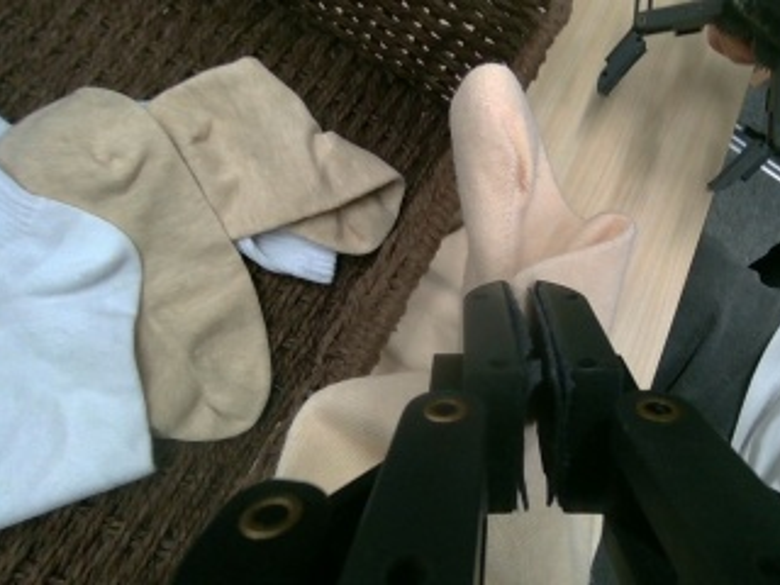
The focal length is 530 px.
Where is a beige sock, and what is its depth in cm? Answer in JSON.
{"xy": [88, 152], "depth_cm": 22.1}
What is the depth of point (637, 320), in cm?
33.8
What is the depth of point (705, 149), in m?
0.393
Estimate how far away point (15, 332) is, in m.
0.215
